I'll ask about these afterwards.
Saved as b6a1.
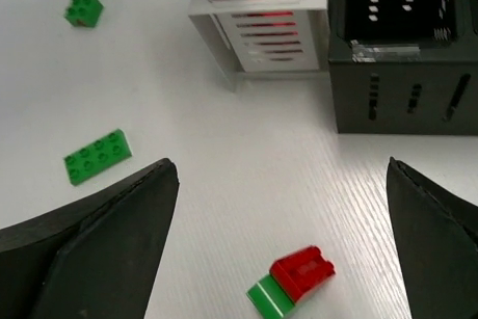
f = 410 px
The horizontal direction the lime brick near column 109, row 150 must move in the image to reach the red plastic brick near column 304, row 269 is right.
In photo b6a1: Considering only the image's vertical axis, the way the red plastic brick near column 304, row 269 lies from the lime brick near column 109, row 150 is down.
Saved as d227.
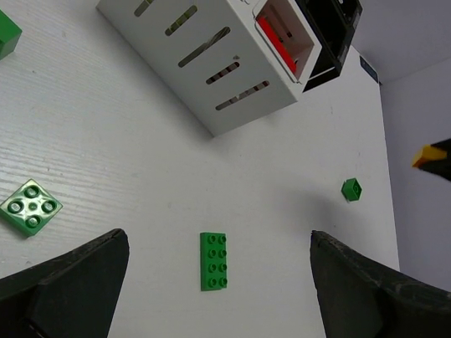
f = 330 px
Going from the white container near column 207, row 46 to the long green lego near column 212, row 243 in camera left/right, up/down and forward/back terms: 3 mm to the right, 198 mm down and 58 mm forward.
